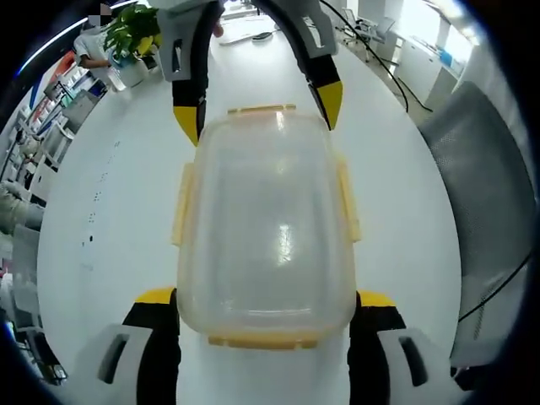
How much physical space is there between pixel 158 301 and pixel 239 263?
52 mm

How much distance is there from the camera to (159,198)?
0.202m

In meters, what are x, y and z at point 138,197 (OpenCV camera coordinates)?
(-0.185, -0.015, 0.207)

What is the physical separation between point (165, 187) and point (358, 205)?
0.773 ft

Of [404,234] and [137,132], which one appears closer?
[404,234]

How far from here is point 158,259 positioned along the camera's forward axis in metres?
0.173

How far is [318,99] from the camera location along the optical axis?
110mm

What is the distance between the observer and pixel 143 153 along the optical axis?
0.788ft

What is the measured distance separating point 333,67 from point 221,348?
256 millimetres

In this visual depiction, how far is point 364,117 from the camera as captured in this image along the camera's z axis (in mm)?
226

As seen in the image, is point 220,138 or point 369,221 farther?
point 369,221

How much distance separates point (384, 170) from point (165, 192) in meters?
0.283

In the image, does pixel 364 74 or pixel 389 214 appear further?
pixel 364 74

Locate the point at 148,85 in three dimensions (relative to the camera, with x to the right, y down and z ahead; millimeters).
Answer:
(-391, -399, 376)

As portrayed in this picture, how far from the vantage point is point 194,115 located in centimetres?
11.6

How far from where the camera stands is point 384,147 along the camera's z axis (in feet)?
0.666

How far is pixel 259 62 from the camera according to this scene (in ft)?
1.064
